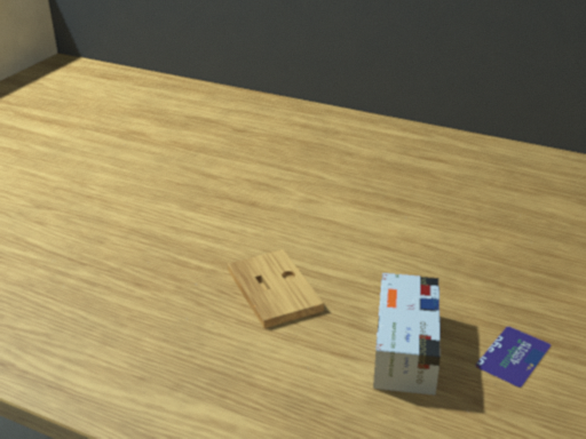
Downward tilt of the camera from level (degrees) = 33°
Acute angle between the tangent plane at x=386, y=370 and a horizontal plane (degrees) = 90°
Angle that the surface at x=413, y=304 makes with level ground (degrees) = 0°
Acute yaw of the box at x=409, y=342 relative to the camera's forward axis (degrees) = 9°
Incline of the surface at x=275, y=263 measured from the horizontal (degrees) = 0°
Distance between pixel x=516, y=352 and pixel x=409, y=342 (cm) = 15 cm
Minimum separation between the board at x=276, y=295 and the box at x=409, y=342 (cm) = 7 cm
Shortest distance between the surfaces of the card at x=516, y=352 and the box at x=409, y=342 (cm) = 4 cm
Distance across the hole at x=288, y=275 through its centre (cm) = 2 cm
